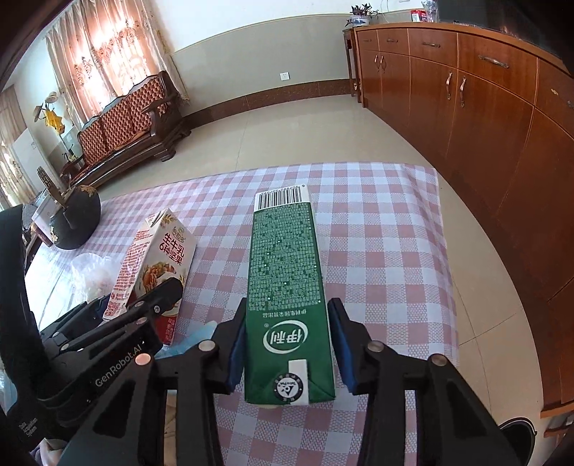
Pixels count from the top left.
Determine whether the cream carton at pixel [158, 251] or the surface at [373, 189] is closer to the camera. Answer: The cream carton at pixel [158, 251]
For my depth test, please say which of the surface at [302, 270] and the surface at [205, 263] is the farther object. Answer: The surface at [205, 263]
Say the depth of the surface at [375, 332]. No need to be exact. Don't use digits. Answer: Twelve centimetres
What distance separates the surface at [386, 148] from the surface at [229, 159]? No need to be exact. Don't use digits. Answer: Ninety-eight centimetres
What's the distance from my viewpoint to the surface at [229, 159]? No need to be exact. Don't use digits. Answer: One hundred thirty-two centimetres
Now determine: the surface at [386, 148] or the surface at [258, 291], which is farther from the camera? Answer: The surface at [386, 148]
